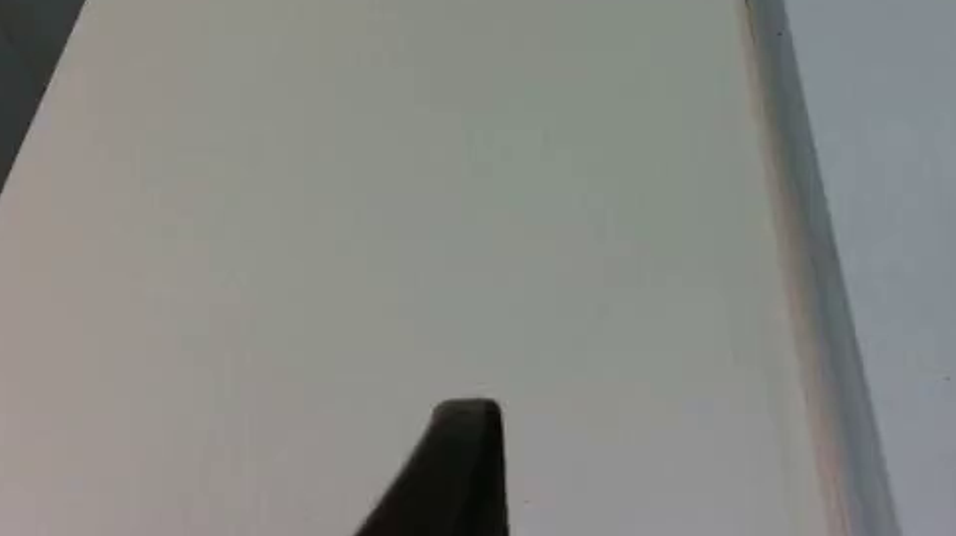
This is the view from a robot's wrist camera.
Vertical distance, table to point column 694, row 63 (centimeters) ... 0
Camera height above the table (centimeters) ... 39
